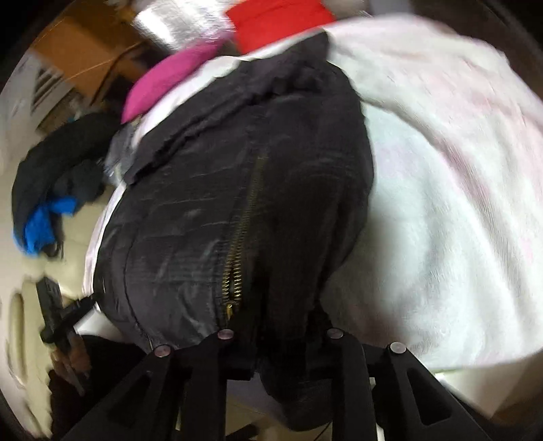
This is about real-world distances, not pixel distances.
Q: I want to know how far the spot at pixel column 146, row 130 is from the spot at pixel column 401, row 206.
A: Approx. 87.3 cm
Q: So how far is the spot at pixel column 275, row 360 from the spot at pixel column 404, row 324?
A: Approx. 6.9 cm
Q: What's the distance to the spot at pixel column 275, row 360 from the camera position?
A: Approx. 9.1 cm
Q: Along the viewing direction, how far away is the spot at pixel column 449, row 258?
A: Approx. 8.0 cm
Q: Next, the distance between the spot at pixel column 389, row 234 and the spot at pixel column 424, row 91.
A: Approx. 15.2 cm
Q: If I'm looking through this camera, how far away is the spot at pixel column 404, row 324?
A: Approx. 8.7 cm
Q: Could you estimate how far the spot at pixel column 401, row 206 is from the camera?
A: Approx. 10.6 cm
Q: Estimate the camera's range to the spot at pixel column 146, row 130.
A: Approx. 62.0 cm
